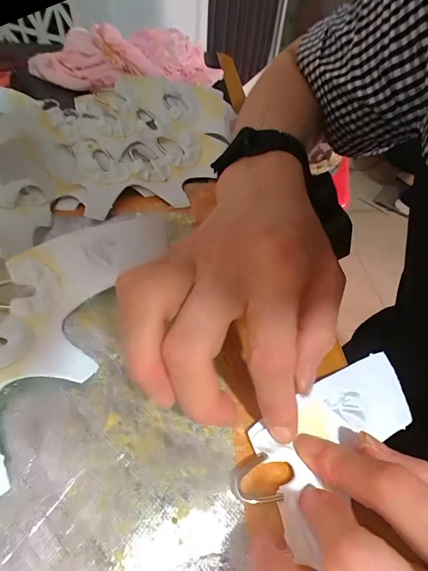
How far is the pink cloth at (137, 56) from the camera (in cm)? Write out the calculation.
Opposite edges: (33, 75), (220, 69)
True size ~ 19.6 cm
Size in the image = sqrt((220 - 33)**2 + (75 - 69)**2) = 187 px
Focal length ~ 360 px
Distance = focal length * true size / size in the image = 360 * 19.6 / 187 = 37.7 cm
